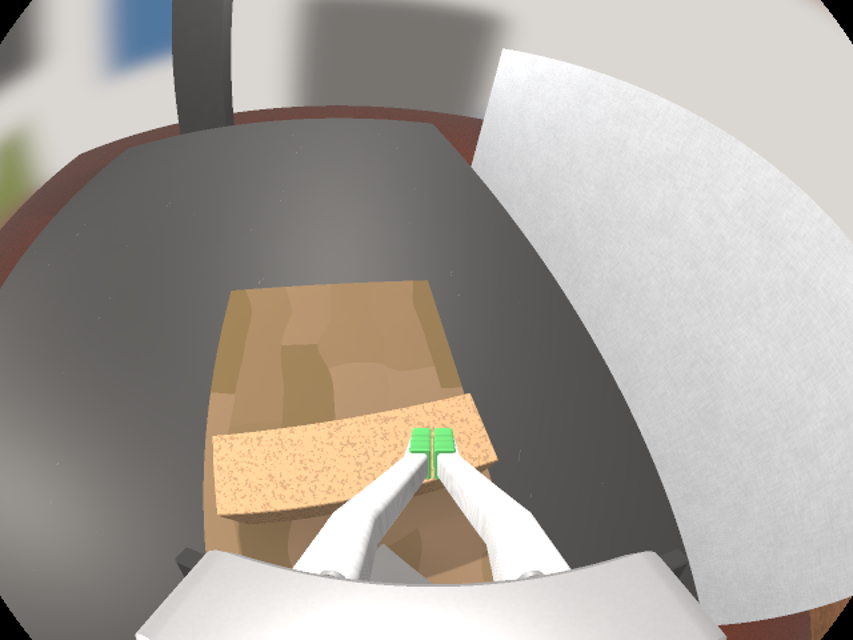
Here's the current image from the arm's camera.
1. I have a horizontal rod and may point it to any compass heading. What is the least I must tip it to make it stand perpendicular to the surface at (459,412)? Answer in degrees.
90
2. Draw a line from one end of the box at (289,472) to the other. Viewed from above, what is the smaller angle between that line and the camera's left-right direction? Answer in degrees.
18
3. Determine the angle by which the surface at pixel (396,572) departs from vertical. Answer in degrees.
90
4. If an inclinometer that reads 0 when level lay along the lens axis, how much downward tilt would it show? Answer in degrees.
48
